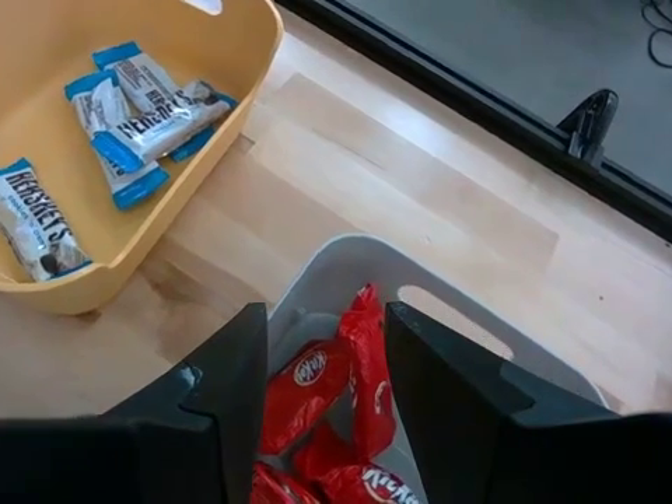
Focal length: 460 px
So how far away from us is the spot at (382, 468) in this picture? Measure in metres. 0.231 m
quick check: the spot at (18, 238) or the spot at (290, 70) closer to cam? the spot at (18, 238)
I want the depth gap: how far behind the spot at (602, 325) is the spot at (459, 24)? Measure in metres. 1.480 m
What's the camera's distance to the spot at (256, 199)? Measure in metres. 0.282 m
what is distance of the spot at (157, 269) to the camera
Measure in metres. 0.247 m
